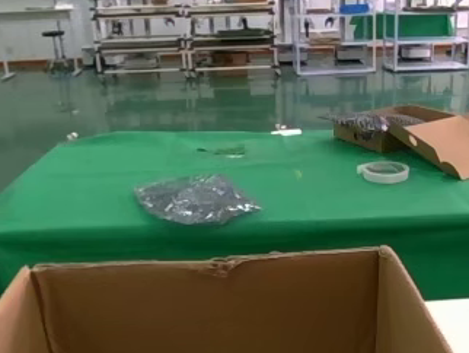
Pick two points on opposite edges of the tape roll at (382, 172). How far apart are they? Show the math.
Actual size ~ 9.4 cm
Edges: (357, 172), (408, 172)
Size in the image = 408 - 357 = 51 px
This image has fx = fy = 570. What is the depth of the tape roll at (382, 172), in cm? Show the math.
Depth = focal length * actual size / size in the image = 570 * 9.4 / 51 = 105.1 cm
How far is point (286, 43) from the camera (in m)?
6.562
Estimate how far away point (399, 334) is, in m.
0.344
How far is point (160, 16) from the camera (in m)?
6.359
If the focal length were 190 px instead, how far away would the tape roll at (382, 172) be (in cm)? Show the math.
Depth = focal length * actual size / size in the image = 190 * 9.4 / 51 = 35.0 cm
